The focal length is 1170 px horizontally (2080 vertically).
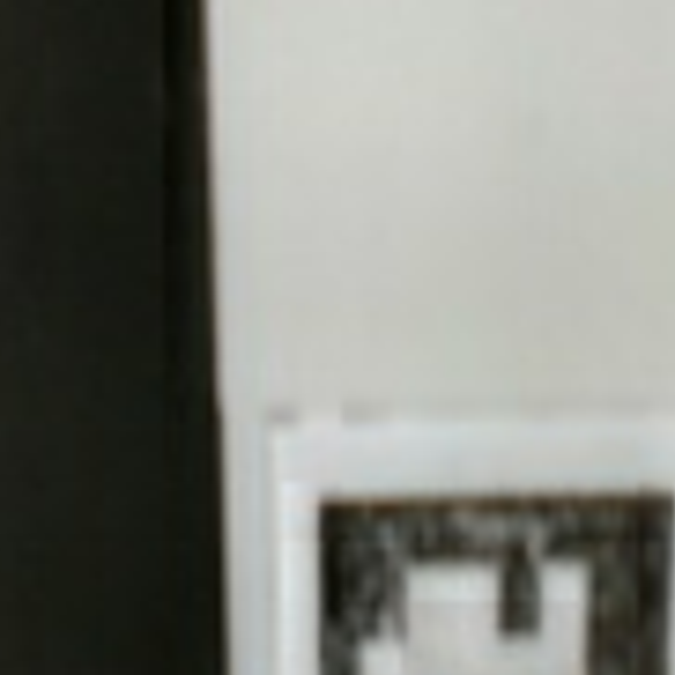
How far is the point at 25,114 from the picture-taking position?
89mm

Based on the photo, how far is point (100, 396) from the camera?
3.64 inches

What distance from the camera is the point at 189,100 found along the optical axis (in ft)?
0.293

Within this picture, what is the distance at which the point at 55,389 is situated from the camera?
0.092 meters

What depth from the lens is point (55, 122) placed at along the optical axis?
8.9 cm

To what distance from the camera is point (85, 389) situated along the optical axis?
92 millimetres

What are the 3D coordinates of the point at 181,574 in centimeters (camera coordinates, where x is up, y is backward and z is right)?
(-1.1, -9.5, -1.3)

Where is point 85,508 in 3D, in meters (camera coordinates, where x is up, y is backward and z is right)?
(-0.008, -0.094, -0.020)

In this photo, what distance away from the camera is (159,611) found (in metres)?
0.096

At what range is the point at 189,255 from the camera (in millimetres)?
91

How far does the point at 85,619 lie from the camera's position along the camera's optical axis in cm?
9.6

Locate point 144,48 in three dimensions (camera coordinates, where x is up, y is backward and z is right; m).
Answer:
(0.012, -0.088, -0.014)
